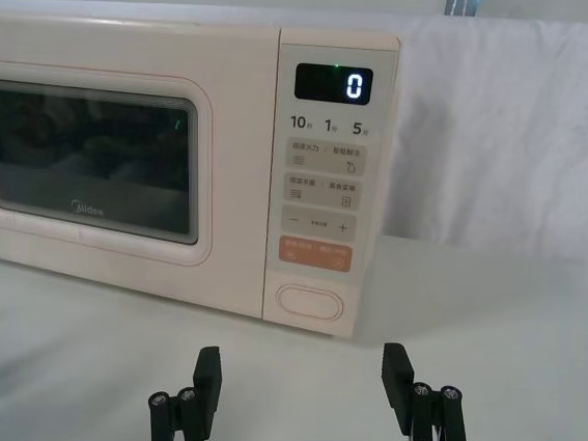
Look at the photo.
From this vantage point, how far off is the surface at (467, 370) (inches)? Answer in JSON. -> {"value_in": 13.6}
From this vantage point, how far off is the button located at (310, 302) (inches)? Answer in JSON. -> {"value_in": 13.5}
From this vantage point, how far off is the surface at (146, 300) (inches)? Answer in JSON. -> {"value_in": 15.5}
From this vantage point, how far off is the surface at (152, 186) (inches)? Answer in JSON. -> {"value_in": 13.6}
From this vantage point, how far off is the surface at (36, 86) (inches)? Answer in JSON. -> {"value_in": 13.0}
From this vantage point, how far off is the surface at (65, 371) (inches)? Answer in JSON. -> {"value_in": 11.9}
